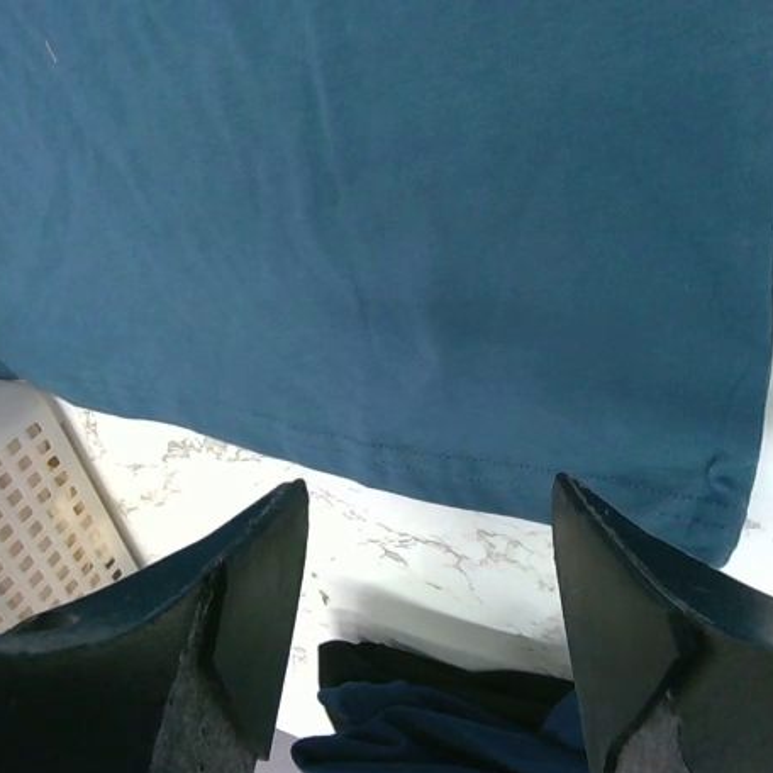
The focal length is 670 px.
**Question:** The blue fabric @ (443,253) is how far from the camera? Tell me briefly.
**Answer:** From the lens, the blue fabric @ (443,253) is about 19 centimetres away.

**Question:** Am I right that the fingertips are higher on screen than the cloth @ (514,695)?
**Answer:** Yes.

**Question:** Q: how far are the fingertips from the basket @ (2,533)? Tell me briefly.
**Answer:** The gap from the gripper tips to the basket @ (2,533) is around 27 centimetres.

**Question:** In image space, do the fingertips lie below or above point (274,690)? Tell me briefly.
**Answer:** The fingertips appear above point (274,690) in the image.

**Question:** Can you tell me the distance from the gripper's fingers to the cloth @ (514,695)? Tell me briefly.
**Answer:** The cloth @ (514,695) sits 17 centimetres from the gripper's fingertips.

